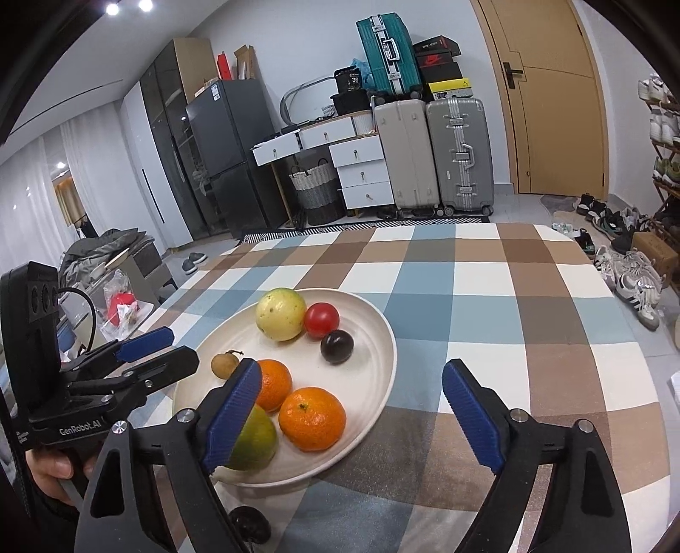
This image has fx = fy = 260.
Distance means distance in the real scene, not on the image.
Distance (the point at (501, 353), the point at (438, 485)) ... 12.1 cm.
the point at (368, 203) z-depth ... 190.1 cm.
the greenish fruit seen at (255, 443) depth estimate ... 14.0 cm.
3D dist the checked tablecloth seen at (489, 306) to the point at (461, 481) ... 17.3 cm.
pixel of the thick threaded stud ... No thick threaded stud in view.
